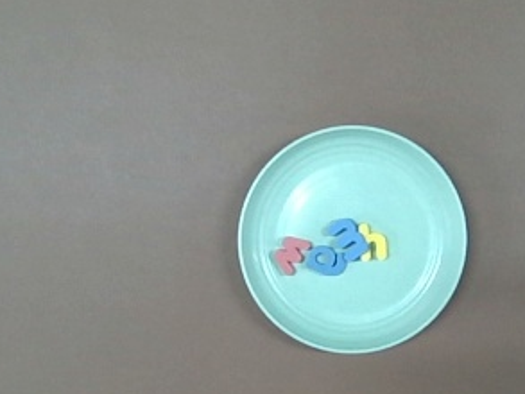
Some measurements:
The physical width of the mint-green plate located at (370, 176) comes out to twenty centimetres.
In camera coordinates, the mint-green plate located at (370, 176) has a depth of sixty-two centimetres.
